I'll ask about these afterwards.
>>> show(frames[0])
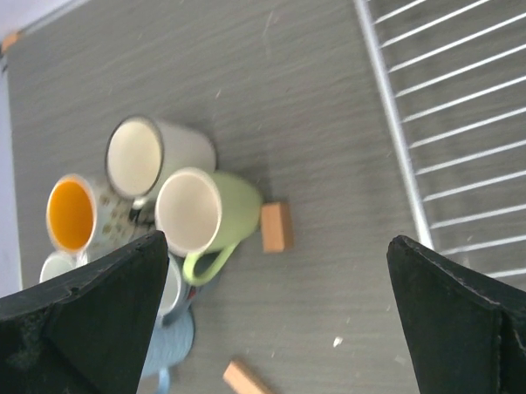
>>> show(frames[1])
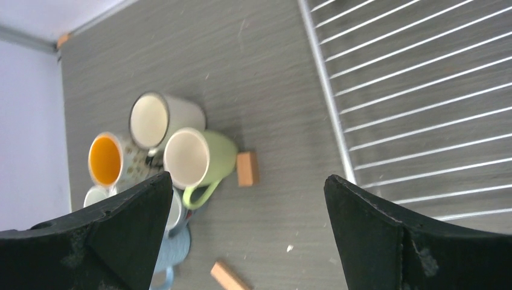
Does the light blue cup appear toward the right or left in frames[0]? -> left
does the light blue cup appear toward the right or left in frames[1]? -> left
